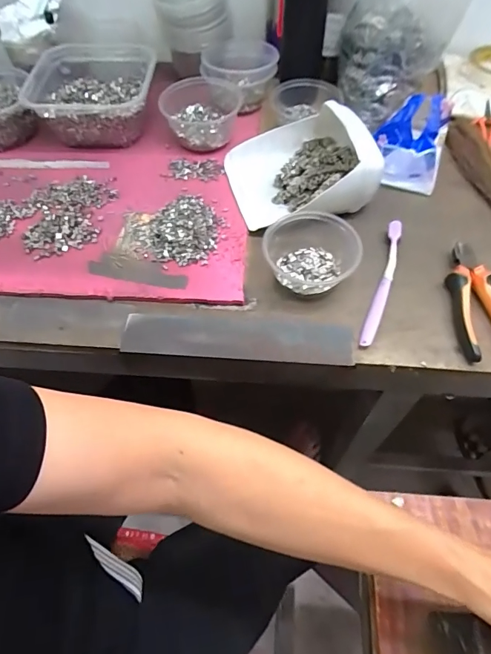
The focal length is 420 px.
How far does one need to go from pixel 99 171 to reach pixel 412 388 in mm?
515

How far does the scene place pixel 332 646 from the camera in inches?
33.68

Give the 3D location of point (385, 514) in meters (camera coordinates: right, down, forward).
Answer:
(0.093, 0.125, 0.279)

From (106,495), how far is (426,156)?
54.0 cm

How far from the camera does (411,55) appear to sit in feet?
1.957

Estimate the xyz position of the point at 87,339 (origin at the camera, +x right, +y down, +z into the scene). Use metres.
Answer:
(-0.173, 0.014, 0.460)

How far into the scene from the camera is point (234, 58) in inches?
26.57

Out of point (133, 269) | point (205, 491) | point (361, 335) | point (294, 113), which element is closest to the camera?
point (205, 491)

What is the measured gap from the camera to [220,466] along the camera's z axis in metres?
0.288

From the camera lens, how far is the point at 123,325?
0.470m

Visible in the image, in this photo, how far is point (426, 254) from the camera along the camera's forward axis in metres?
0.515

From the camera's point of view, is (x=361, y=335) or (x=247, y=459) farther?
(x=361, y=335)

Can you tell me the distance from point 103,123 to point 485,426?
110.0cm

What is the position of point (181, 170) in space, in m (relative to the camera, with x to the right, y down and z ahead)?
(-0.090, -0.221, 0.592)

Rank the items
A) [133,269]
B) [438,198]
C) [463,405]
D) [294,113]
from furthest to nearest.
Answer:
1. [463,405]
2. [294,113]
3. [438,198]
4. [133,269]

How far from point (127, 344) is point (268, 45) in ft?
1.750

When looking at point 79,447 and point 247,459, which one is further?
point 247,459

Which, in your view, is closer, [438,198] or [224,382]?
[224,382]

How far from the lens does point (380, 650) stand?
1.125 ft

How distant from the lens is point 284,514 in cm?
28.1

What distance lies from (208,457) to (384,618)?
8.69 inches

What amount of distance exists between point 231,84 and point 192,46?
0.114 metres

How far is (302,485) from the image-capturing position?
28.6 cm
